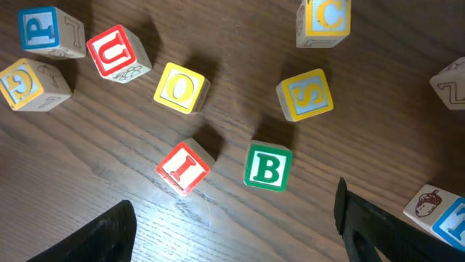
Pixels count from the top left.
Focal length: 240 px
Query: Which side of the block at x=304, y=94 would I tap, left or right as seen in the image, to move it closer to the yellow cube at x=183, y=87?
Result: right
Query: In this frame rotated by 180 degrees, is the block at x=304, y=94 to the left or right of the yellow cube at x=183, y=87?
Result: left
